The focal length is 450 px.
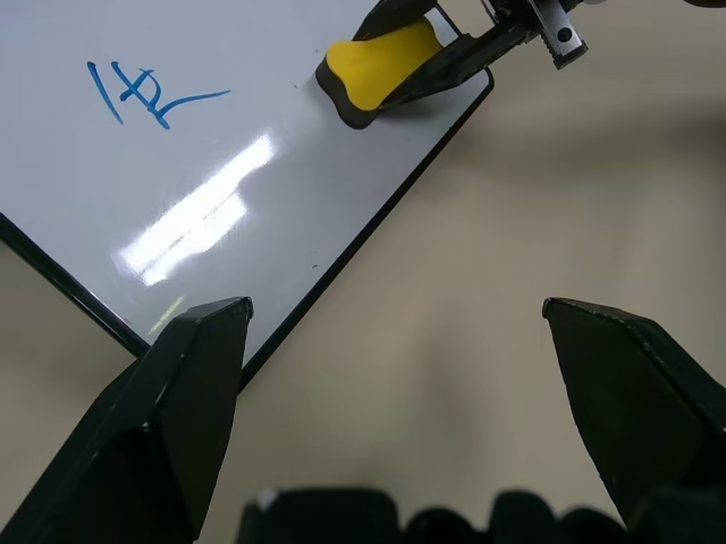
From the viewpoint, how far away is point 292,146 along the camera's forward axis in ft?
0.622

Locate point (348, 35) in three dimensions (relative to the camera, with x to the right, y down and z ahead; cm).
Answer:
(-0.7, -12.4, 22.9)

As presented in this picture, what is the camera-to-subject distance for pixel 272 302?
165 mm

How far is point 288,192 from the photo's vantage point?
0.598 ft

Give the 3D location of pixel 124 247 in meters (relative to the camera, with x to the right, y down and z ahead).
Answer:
(-0.077, -0.009, 0.143)

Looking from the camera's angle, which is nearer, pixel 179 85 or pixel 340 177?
pixel 179 85

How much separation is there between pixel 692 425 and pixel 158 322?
0.138 m

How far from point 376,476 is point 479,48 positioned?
183mm

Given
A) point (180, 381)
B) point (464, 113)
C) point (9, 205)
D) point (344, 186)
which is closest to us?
point (180, 381)

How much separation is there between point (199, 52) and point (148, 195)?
0.068 m

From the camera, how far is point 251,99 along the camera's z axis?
18.5cm

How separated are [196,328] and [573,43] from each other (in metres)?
0.192

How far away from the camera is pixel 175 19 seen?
0.578 ft

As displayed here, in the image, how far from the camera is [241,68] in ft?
0.614

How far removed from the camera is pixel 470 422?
0.152 m

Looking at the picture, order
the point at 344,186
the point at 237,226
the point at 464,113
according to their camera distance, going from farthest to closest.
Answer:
the point at 464,113
the point at 344,186
the point at 237,226

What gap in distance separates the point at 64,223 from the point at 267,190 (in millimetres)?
70

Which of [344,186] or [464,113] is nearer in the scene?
[344,186]

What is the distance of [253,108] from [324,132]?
1.31 inches

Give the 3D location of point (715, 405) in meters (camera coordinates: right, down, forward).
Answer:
(0.048, 0.018, 0.061)

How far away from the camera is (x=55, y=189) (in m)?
0.137

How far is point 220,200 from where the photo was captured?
0.543 feet

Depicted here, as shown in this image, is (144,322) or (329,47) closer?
(144,322)
